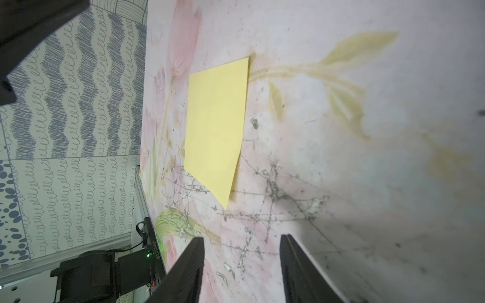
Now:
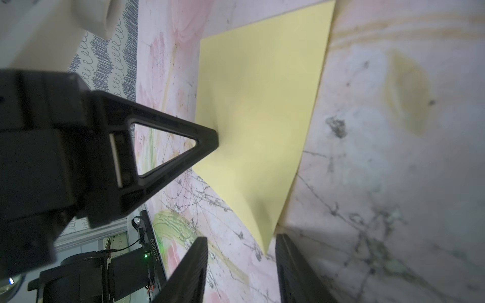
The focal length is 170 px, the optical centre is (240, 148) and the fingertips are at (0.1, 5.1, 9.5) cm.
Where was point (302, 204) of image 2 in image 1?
[243, 172]
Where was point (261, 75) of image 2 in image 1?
[221, 97]
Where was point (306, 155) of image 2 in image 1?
[243, 142]
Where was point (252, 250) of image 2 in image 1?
[221, 216]
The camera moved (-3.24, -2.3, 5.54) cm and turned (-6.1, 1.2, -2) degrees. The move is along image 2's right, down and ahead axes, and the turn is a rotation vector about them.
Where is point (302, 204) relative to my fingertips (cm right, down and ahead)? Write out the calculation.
In image 1: (243, 172)
Lens distortion: small
Corrected for the turn = (243, 172) rotated by (6.1, -1.2, 2) degrees = (239, 154)
Parallax in x = 239 - 302 = -63 px
Pixels from centre = 239 - 240 = -1 px
Depth = (focal length · move right - pixels from centre · move ahead) / parallax = (170 · (-3.24) - (-1) · 5.54) / (-63) = (-550.8 - (-5.54)) / (-63) = -545.26 / (-63) = 8.7 cm
Right of the camera ≈ 3.2 cm
Down from the camera ≈ 2.7 cm
Offset = (right, down, depth) - fingertips = (3.2, 2.7, 8.7) - (0.1, 5.1, 9.5) = (3.1, -2.4, -0.8) cm
Would closing now pinch that exact spot? no
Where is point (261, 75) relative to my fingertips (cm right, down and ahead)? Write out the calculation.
In image 1: (221, 97)
Lens distortion: small
Corrected for the turn = (221, 97) rotated by (6.1, -1.2, 2) degrees = (219, 76)
Parallax in x = 219 - 261 = -42 px
Pixels from centre = 219 - 240 = -21 px
Depth = (focal length · move right - pixels from centre · move ahead) / parallax = (170 · (-3.24) - (-21) · 5.54) / (-42) = (-550.8 - (-116.34)) / (-42) = -434.46 / (-42) = 10.3 cm
Right of the camera ≈ 1.3 cm
Down from the camera ≈ -4.1 cm
Offset = (right, down, depth) - fingertips = (1.3, -4.1, 10.3) - (0.1, 5.1, 9.5) = (1.2, -9.2, 0.8) cm
Would closing now pinch that exact spot? no
